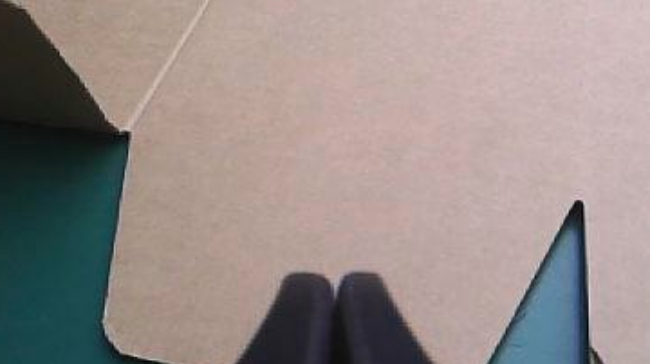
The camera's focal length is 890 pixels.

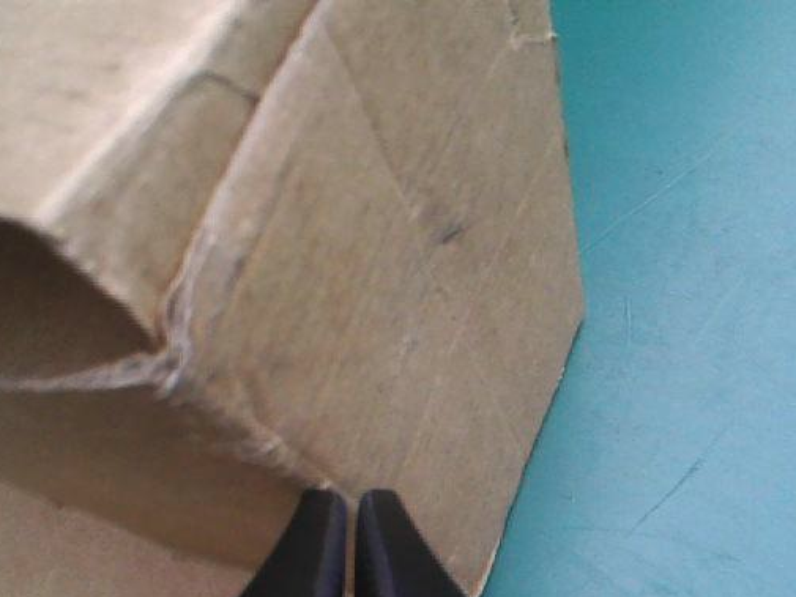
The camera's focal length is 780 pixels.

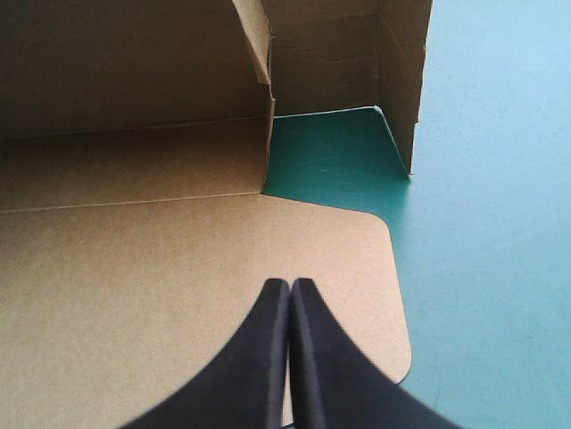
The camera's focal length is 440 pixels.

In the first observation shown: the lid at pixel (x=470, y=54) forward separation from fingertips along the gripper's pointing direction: 0.29 m
